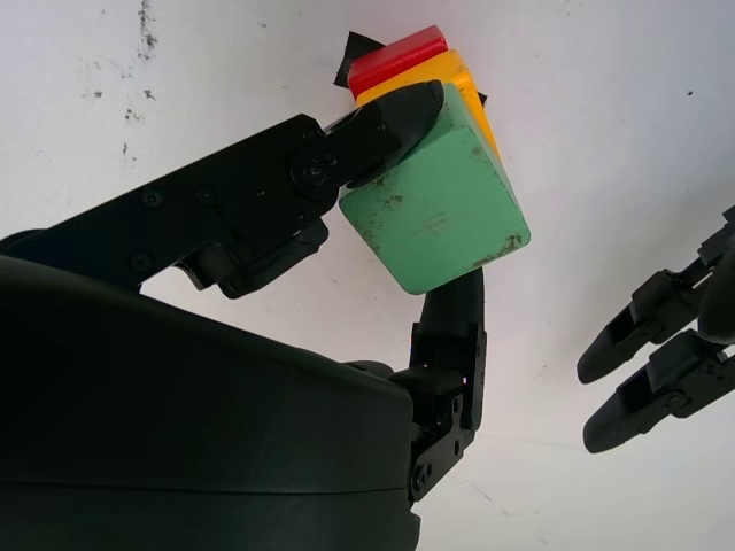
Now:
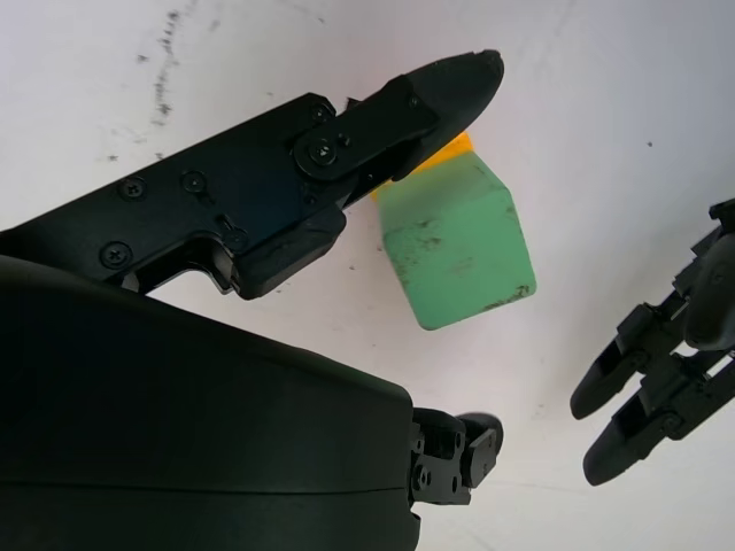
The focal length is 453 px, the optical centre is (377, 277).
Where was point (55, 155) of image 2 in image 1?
[37, 90]
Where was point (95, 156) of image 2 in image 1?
[78, 92]
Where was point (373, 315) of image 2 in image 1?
[375, 268]
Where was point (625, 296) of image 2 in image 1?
[644, 260]
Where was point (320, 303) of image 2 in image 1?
[321, 255]
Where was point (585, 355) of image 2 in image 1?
[595, 318]
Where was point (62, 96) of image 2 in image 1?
[37, 23]
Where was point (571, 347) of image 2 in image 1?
[581, 309]
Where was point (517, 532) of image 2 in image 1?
[513, 482]
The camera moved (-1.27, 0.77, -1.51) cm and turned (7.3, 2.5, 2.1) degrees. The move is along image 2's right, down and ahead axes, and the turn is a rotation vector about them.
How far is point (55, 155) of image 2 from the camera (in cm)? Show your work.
Match in image 1: (37, 90)
Lens distortion: small
Corrected for the turn = (37, 90) rotated by (-7.3, -2.5, -2.1) degrees = (15, 162)
Shift in x = 15 - 55 = -40 px
Pixels from centre = 15 - 377 = -362 px
Depth = (focal length · move right - pixels from centre · move ahead) / shift = (453 · (-1.27) - (-362) · (-1.51)) / (-40) = (-575.31 - 546.62) / (-40) = -1121.93 / (-40) = 28.0 cm
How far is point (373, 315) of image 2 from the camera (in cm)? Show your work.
Match in image 1: (375, 268)
Lens distortion: small
Corrected for the turn = (375, 268) rotated by (-7.3, -2.5, -2.1) degrees = (356, 326)
Shift in x = 356 - 373 = -17 px
Pixels from centre = 356 - 377 = -21 px
Depth = (focal length · move right - pixels from centre · move ahead) / shift = (453 · (-1.27) - (-21) · (-1.51)) / (-17) = (-575.31 - 31.71) / (-17) = -607.02 / (-17) = 35.7 cm
